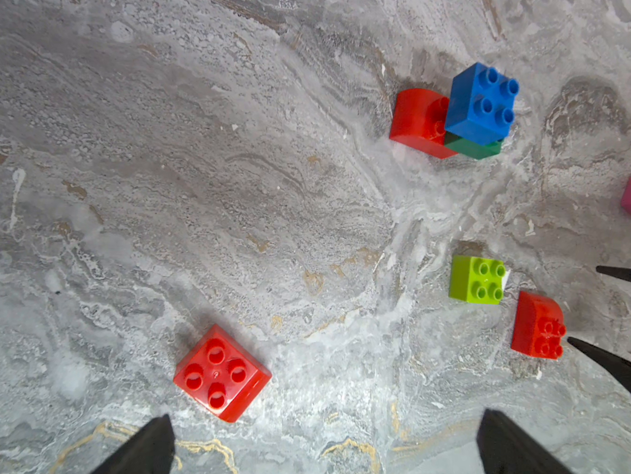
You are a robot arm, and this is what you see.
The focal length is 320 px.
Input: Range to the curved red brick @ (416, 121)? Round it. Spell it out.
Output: eight inches
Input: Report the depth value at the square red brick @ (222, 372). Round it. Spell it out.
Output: seven inches
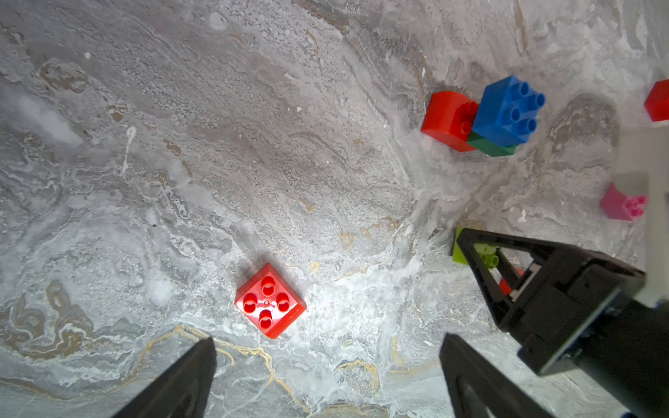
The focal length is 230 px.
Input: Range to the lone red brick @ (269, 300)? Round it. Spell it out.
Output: six inches
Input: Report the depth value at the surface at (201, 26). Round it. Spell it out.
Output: six inches
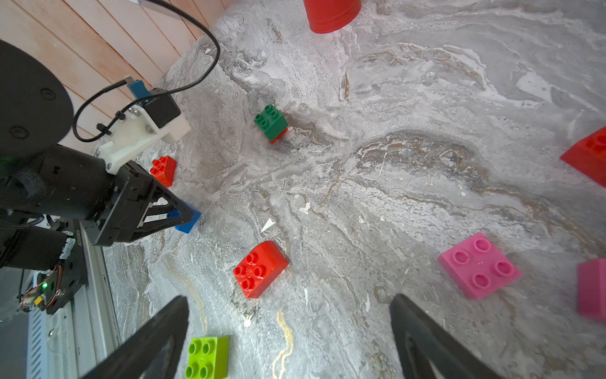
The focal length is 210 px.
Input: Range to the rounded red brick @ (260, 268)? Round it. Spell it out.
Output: eight inches
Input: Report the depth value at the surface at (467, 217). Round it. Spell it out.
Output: seven inches
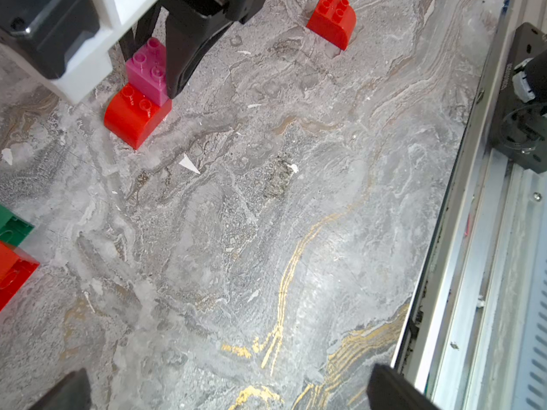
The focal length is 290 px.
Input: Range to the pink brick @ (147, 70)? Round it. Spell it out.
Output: eight inches
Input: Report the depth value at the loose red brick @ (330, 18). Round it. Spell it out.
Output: twelve inches
